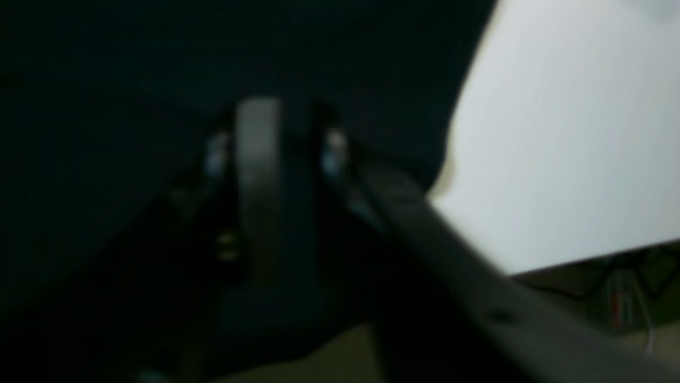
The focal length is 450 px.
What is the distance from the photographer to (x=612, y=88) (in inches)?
7.43

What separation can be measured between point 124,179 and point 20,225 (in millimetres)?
35

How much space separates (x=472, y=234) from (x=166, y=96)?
4.77 inches

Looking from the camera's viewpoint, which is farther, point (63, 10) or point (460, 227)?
point (460, 227)

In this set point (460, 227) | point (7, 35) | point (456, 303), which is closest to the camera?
point (456, 303)

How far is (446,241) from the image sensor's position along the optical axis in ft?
0.239

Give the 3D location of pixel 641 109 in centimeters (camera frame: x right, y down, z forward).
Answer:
(12.1, -3.4, 19.3)

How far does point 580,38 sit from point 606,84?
0.071ft

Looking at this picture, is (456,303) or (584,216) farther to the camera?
(584,216)

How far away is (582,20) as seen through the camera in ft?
0.600

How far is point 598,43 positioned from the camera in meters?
0.186

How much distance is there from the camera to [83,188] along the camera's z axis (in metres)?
0.137

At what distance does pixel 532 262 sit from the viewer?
0.184 meters

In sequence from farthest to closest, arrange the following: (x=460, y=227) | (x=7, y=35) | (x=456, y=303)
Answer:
(x=460, y=227), (x=7, y=35), (x=456, y=303)

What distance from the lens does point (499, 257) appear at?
18.0 centimetres

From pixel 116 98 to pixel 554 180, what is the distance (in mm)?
164

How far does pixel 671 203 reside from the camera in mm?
200

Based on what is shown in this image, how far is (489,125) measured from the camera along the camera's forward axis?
175mm

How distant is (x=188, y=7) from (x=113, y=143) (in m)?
0.052

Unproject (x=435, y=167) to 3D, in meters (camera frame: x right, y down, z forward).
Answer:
(0.034, -0.009, 0.169)

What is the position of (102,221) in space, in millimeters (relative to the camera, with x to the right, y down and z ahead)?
(-78, 10, 140)

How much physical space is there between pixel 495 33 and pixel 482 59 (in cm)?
1.1

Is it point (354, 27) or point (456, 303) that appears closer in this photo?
point (456, 303)
